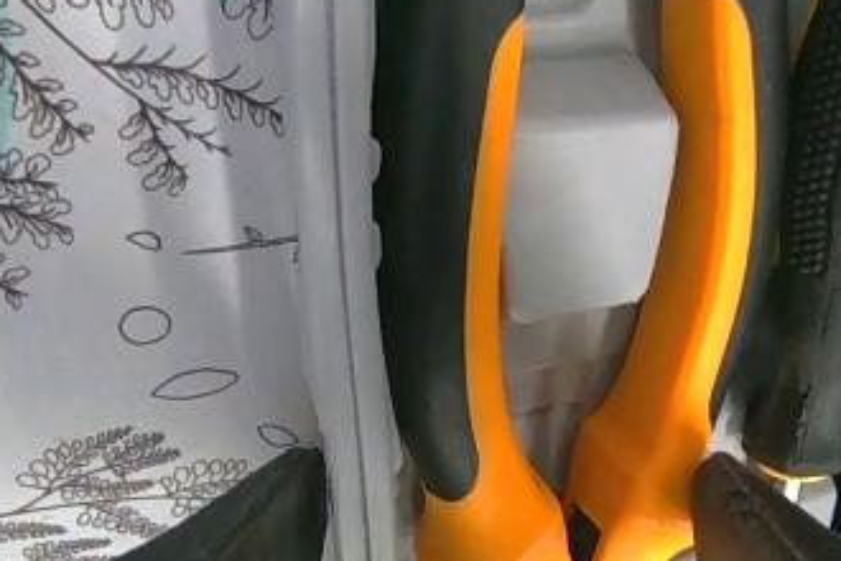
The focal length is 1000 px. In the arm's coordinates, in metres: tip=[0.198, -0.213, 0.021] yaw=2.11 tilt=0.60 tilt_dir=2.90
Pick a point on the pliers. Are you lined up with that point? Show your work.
Pliers: at (526, 557)
Where the gripper would land, going straight down: (502, 471)
Error right in the picture ≈ -0.001 m
Error up in the picture ≈ -0.009 m
Picture right, in the arm's axes = (cos(yaw), sin(yaw)) = (cos(2.11), sin(2.11)) = (-0.513, 0.858)
Picture up, in the arm's axes = (-sin(yaw), cos(yaw)) = (-0.858, -0.513)
Move = error right × picture right + error up × picture up = -0.001 × (-0.513, 0.858) + (-0.009) × (-0.858, -0.513) = (0.008, 0.004) m
Goal = tip + move = (0.198, -0.213) + (0.008, 0.004) = (0.206, -0.209) m
Length of the move = √(0.008² + 0.004²) = 0.009 m
Lined up (within 0.02 m)? 0.009 < 0.02, so yes
